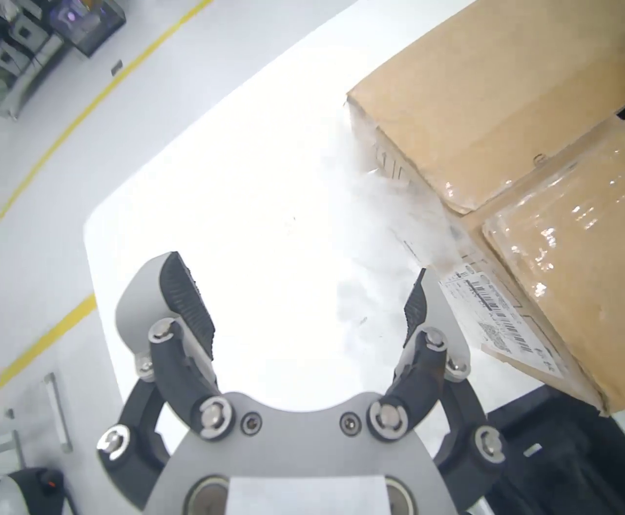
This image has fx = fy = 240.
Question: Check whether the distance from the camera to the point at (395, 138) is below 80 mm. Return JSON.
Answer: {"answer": false}

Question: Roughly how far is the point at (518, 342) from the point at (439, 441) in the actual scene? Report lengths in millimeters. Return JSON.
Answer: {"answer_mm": 173}

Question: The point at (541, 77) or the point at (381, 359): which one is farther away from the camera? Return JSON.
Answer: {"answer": "point at (381, 359)"}

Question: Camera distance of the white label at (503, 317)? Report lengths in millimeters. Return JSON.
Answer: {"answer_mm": 154}

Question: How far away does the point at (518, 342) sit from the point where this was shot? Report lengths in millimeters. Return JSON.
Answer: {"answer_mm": 156}

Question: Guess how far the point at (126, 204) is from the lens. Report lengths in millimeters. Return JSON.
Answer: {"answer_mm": 448}

